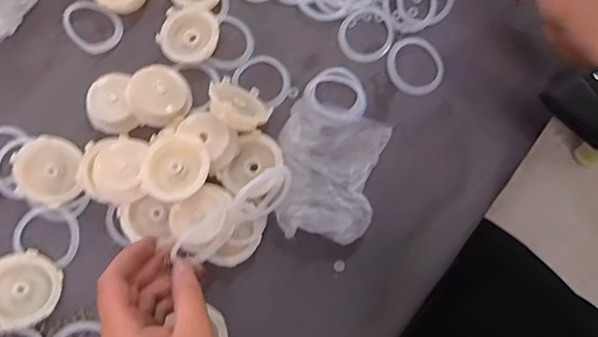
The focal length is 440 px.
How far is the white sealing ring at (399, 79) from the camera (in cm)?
41.3
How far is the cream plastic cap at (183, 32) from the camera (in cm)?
40.8
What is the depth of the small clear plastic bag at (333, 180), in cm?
37.3
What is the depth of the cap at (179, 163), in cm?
34.5
